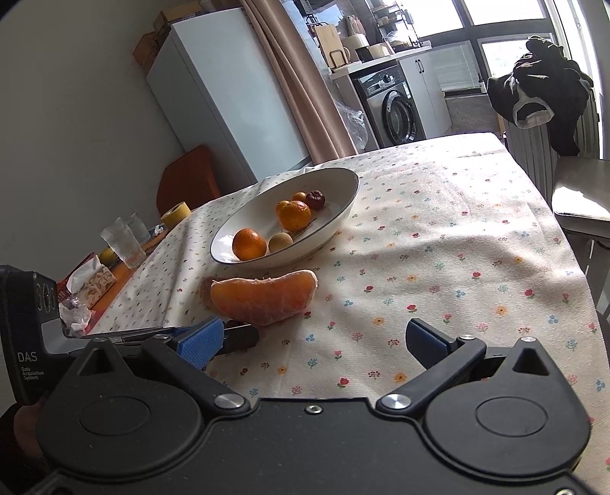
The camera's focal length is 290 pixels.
object length the segment (m):
0.09
the yellow tape roll vs the segment nearer:
segment
distance the segment @ x=267, y=297 to the yellow tape roll @ x=175, y=213 (m):
0.55
